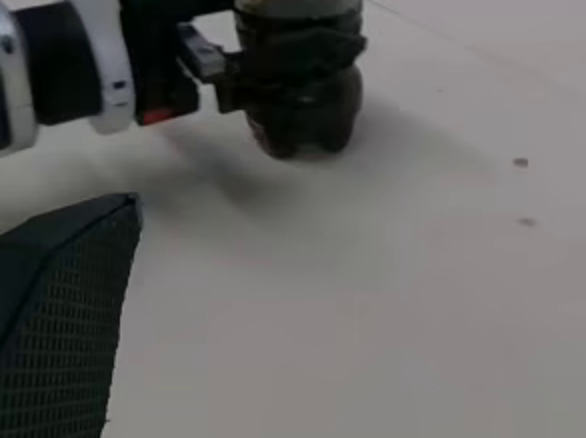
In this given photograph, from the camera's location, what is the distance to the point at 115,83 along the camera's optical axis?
326mm

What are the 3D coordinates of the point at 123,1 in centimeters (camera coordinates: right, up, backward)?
(-6.8, 8.9, -32.0)

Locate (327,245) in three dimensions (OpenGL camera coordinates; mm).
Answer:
(15, -10, -335)

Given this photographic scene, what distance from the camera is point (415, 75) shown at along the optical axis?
458 mm

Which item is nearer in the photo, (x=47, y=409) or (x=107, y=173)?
(x=47, y=409)

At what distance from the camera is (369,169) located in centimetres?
38.1

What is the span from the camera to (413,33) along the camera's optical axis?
509mm

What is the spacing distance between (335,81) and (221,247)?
3.81 inches

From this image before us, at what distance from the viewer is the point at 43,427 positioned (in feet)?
0.242

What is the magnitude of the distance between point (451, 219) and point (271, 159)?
0.314 ft

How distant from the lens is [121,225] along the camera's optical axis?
9.7cm

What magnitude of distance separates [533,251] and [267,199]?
118 mm

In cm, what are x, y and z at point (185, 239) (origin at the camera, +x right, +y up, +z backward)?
(-4.4, -0.7, -33.8)

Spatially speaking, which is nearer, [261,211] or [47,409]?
[47,409]

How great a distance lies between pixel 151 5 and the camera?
32.8 centimetres

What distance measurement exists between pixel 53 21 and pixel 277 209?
0.402ft

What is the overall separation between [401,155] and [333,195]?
0.157 feet

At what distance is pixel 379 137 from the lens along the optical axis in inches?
15.87

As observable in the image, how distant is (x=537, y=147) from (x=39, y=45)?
0.774ft

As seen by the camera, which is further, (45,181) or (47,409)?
(45,181)

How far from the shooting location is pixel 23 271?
2.96 inches
